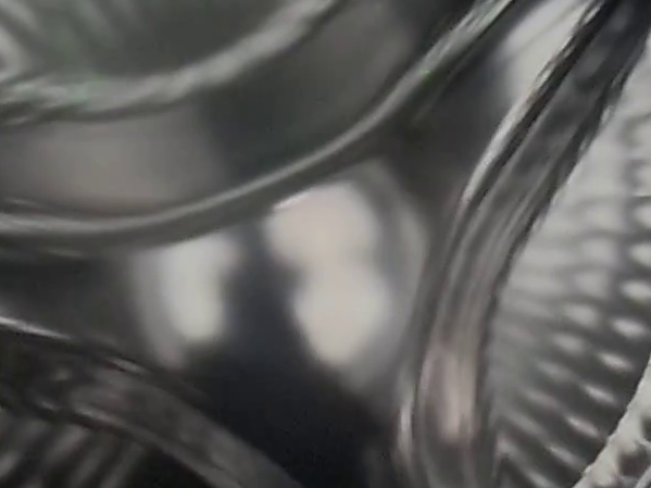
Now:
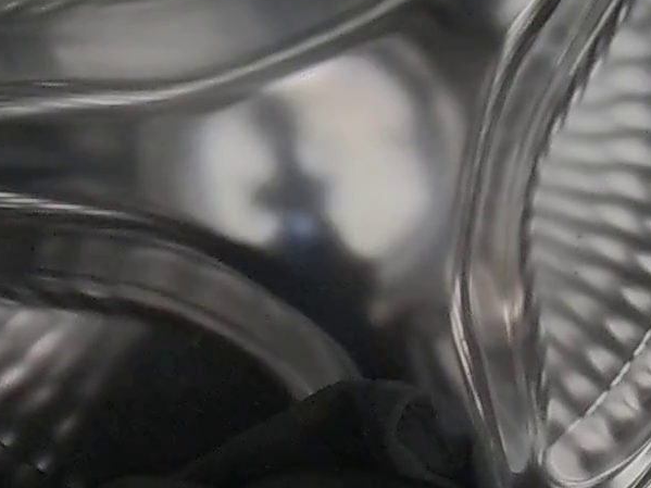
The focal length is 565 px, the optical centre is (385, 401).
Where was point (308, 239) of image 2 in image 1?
[262, 364]
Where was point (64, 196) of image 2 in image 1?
[23, 314]
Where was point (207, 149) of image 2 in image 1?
[168, 279]
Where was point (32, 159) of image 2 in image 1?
out of view
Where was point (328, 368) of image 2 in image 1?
out of view
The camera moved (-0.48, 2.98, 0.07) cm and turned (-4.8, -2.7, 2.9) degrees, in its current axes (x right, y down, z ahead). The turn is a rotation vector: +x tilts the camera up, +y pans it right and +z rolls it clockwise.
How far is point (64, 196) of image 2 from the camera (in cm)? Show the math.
Same point in image 1: (23, 314)
Lens distortion: too large to triangulate
Estimated depth ~ 16.2 cm
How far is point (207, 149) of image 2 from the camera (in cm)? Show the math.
Same point in image 1: (168, 279)
Lens distortion: too large to triangulate
Estimated depth ~ 15.9 cm
